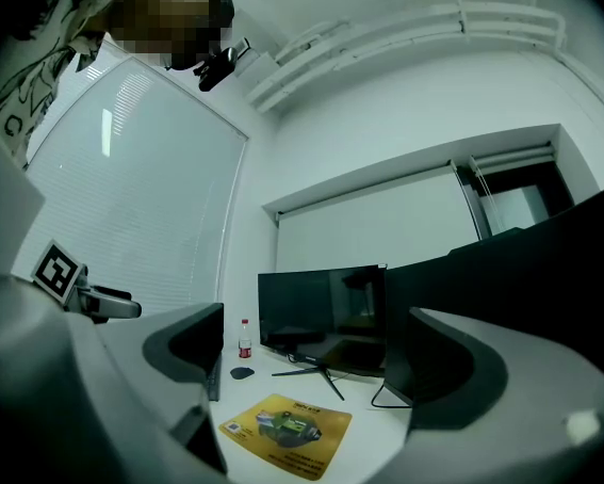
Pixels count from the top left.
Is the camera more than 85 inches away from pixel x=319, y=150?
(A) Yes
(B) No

(B) No

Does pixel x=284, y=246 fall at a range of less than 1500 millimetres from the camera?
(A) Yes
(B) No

(A) Yes

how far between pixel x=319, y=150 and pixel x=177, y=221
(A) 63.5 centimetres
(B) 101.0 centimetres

(B) 101.0 centimetres

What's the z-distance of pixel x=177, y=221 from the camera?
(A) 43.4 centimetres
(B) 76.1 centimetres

(B) 76.1 centimetres

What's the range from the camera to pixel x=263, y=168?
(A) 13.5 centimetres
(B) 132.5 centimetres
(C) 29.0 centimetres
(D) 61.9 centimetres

(B) 132.5 centimetres

